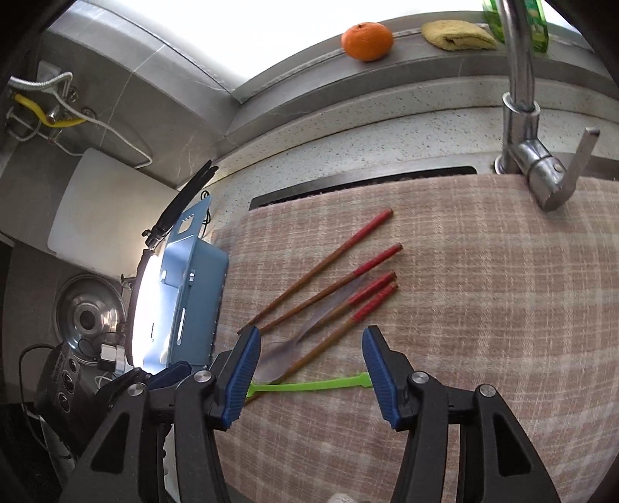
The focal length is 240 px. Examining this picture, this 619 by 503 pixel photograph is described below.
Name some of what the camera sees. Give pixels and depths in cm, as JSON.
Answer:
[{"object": "green spoon", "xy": [309, 386], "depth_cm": 20.3}]

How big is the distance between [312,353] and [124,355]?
727mm

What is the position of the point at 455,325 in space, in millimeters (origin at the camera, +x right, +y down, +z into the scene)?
(108, 42, 153)

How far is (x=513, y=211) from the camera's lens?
0.472 feet

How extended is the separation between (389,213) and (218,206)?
0.39 meters

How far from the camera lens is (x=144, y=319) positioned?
1.147ft

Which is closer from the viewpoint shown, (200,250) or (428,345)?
(428,345)

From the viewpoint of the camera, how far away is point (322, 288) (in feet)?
0.76

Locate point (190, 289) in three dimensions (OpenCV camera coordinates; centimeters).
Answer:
(-16.4, 2.8, 29.5)

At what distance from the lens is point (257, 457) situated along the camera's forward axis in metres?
0.21

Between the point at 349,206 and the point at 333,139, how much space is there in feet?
0.59

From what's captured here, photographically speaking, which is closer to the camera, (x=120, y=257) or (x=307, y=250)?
(x=307, y=250)

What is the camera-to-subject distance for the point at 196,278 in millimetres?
303

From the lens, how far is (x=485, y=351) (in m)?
0.13

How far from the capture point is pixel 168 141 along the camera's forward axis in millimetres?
394

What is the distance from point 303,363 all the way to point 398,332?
94 mm

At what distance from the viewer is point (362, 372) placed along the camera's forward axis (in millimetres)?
185

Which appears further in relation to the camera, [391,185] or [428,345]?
[391,185]
